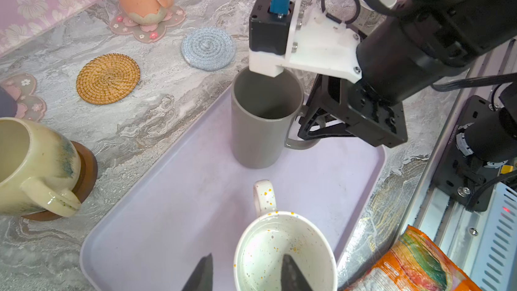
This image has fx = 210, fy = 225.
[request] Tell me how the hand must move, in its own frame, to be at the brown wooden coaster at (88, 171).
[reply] 9.0 inches to the left, then 3.0 inches down, then 7.4 inches forward
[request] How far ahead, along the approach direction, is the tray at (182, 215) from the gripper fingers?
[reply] 6.0 inches
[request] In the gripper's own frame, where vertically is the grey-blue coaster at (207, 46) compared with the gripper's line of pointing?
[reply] 2.8 inches up
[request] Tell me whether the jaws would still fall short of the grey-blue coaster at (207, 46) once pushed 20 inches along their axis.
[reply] No
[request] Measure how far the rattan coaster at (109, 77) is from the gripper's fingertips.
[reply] 16.1 inches
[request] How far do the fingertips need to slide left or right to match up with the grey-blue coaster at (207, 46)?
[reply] 3.1 inches to the left
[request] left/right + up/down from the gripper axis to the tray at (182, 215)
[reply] 3.5 inches to the left, then 4.6 inches down
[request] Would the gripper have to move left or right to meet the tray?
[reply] Left
